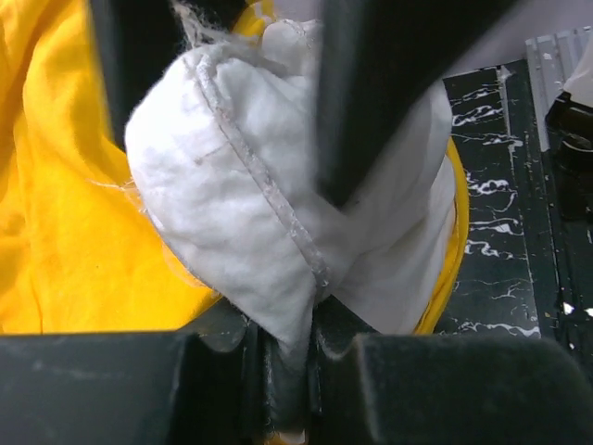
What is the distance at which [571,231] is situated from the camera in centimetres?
49.4

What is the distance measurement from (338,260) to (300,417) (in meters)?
0.040

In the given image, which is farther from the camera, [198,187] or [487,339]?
[198,187]

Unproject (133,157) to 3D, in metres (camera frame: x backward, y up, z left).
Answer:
(-0.073, 0.014, 0.031)

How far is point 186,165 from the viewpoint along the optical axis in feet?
0.227

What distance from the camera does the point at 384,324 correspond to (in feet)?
0.438

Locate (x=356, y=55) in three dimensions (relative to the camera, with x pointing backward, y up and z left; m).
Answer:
(-0.060, 0.028, -0.011)

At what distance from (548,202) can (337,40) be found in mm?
596

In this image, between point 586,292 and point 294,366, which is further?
point 586,292

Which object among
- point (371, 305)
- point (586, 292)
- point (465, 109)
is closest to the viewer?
point (371, 305)

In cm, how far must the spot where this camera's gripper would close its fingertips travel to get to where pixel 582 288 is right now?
48.8

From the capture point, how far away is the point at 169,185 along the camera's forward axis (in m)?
0.071

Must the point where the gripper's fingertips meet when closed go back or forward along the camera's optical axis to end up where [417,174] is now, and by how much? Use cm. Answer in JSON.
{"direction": "back", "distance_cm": 3.5}

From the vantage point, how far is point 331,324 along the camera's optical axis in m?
0.084

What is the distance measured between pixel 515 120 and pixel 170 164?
0.705 metres

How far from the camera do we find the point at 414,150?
11.0 centimetres

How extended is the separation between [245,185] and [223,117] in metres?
0.013

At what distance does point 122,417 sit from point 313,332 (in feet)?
0.193

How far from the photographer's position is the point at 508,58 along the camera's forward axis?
700 mm

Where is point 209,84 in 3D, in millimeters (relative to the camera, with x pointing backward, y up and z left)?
(-69, 27, 15)

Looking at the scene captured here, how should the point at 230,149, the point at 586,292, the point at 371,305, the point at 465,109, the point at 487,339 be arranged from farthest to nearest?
1. the point at 465,109
2. the point at 586,292
3. the point at 371,305
4. the point at 230,149
5. the point at 487,339

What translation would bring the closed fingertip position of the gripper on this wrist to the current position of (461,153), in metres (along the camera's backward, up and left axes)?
(-0.473, 0.142, -0.298)

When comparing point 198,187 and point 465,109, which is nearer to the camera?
point 198,187

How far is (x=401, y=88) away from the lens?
0.066m

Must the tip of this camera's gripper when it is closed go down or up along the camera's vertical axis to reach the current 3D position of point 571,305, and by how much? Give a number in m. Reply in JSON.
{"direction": "down", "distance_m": 0.083}

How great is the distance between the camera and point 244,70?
7.3 centimetres

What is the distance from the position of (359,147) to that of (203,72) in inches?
1.32
